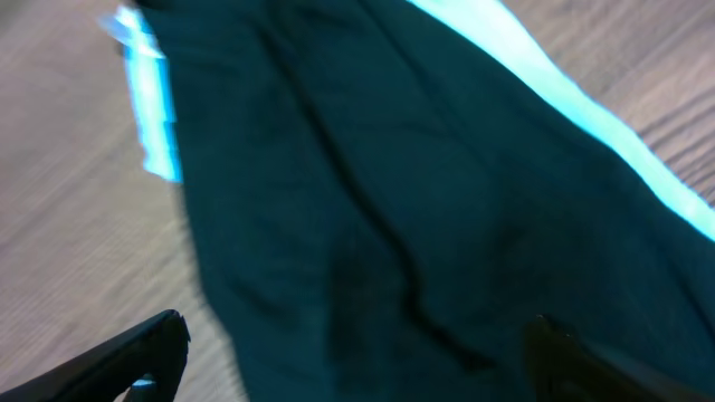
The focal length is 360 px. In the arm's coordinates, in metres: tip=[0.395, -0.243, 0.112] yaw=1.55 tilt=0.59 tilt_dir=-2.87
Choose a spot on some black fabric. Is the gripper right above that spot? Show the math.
Black fabric: pixel (416, 216)
Going straight down, the gripper lands at: (389, 290)
Offset right in the picture ≈ 0.014 m
Offset up in the picture ≈ 0.038 m
Picture right, in the arm's axes = (cos(yaw), sin(yaw)) = (cos(1.55), sin(1.55)) = (0.021, 1.000)
Picture up, in the arm's axes = (-sin(yaw), cos(yaw)) = (-1.000, 0.021)
Move = offset right * picture right + offset up * picture up = 0.014 * (0.021, 1.000) + 0.038 * (-1.000, 0.021) = (-0.038, 0.015) m
Goal = tip + move = (0.395, -0.243) + (-0.038, 0.015) = (0.357, -0.228) m
Distance to move = sqrt((-0.038)^2 + 0.015^2) = 0.041 m
Lined up (within 0.02 m)? 0.041 >= 0.02, so no
